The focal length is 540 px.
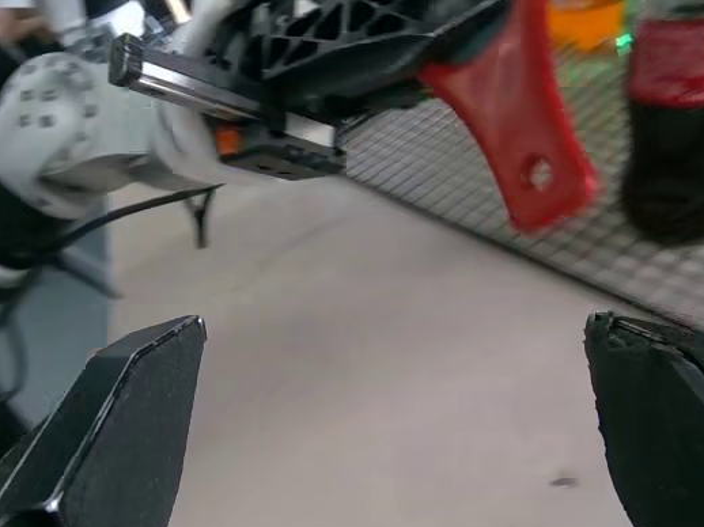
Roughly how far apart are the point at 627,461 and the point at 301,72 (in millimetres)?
122

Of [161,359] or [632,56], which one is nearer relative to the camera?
[161,359]

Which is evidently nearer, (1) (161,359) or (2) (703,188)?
(1) (161,359)

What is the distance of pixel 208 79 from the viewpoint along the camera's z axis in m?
0.147

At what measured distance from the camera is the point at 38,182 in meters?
0.239

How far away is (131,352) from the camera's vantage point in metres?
0.075

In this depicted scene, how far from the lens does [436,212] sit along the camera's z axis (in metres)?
0.330

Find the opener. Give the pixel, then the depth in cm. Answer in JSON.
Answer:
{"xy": [523, 133], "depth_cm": 12.5}

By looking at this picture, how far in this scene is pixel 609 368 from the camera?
9.0 centimetres

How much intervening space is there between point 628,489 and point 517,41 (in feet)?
0.313

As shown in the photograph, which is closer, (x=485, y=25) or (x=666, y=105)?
(x=485, y=25)

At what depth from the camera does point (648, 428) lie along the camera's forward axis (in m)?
0.078

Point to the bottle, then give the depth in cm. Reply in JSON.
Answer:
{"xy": [695, 106], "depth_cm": 21.7}

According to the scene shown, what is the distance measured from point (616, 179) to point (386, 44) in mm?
216

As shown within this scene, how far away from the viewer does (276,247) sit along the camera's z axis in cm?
36.1

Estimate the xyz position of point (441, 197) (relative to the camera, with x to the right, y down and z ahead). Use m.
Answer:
(0.056, -0.042, 0.340)

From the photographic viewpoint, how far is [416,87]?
148 millimetres

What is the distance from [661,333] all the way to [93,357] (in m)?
0.084

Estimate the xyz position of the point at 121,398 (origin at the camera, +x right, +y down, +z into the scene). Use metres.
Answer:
(-0.029, 0.017, 0.067)
